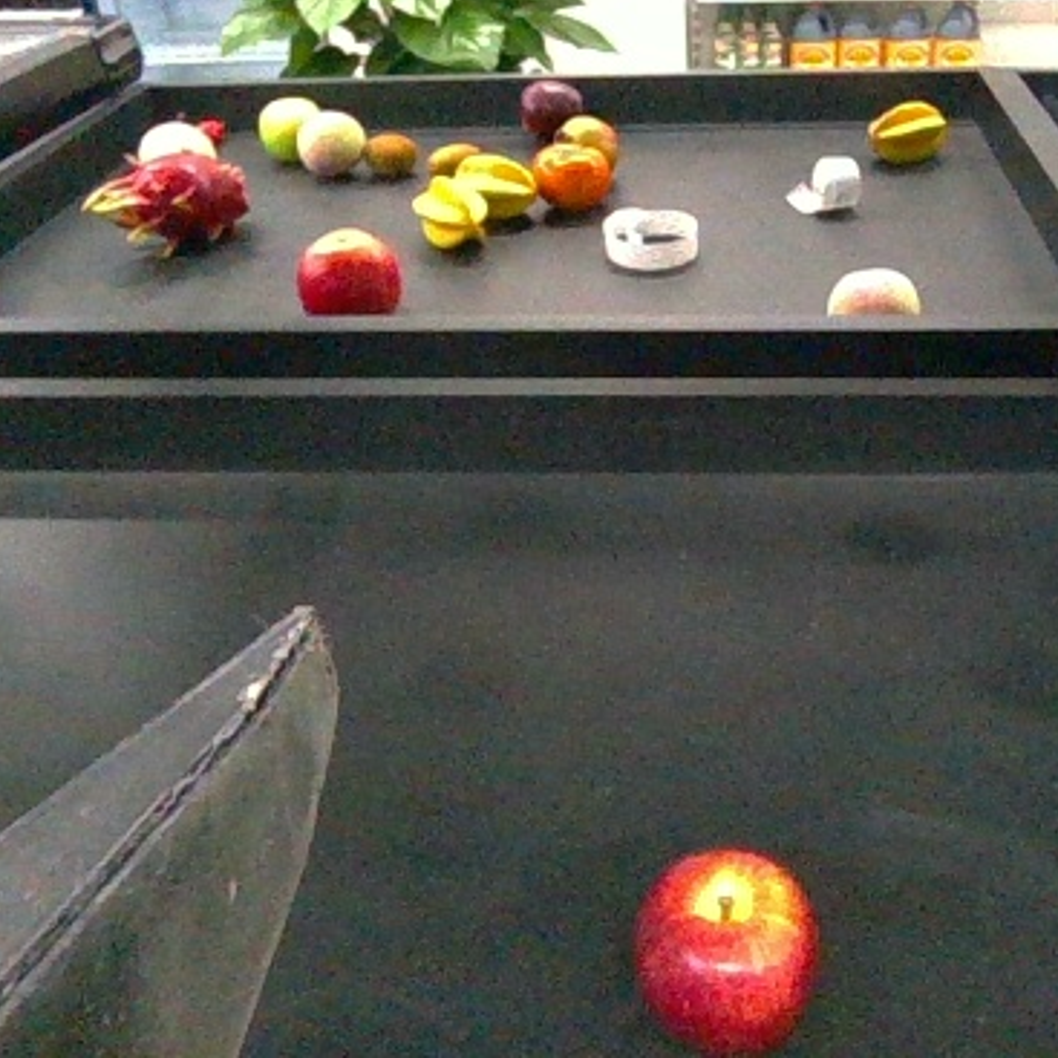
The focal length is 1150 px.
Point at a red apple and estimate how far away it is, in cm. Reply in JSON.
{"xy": [725, 949], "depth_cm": 45.8}
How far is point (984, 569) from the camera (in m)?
0.749
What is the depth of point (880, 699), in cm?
65.8
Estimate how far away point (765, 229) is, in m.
1.234
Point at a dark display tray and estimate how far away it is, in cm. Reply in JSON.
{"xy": [898, 638], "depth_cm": 70.0}
